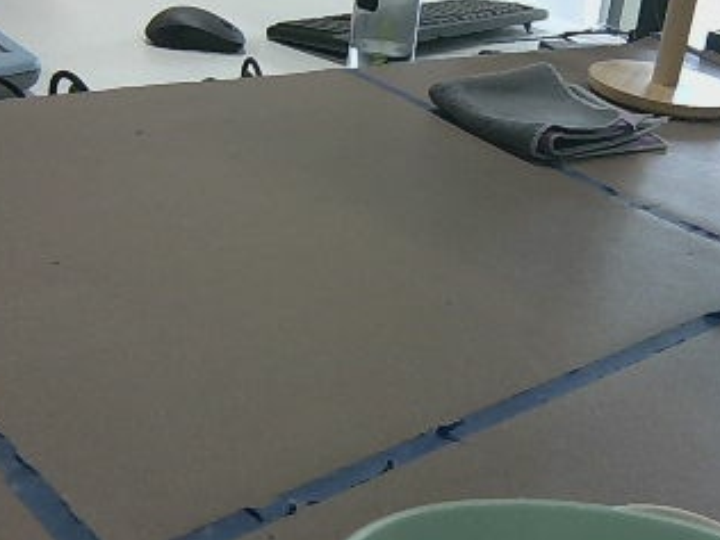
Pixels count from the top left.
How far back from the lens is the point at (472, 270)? 51.3 cm
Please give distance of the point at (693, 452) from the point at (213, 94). 43.9 cm
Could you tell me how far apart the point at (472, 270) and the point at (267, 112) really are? 23.9 cm
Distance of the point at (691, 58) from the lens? 101.1 cm
